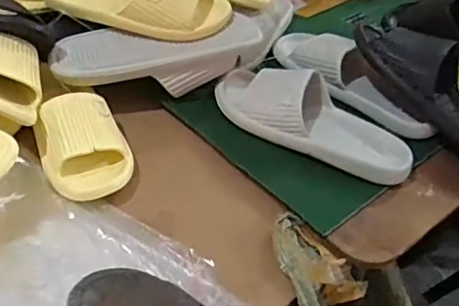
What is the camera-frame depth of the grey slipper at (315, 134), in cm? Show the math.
Edge pixels: (217, 84), (413, 162)
Actual span across the line of sight ~ 26.6 cm
Span in the image = sqrt((413 - 217)**2 + (162 - 84)**2) = 211 px
Focal length ~ 540 px
Depth = focal length * actual span / span in the image = 540 * 26.6 / 211 = 68.1 cm
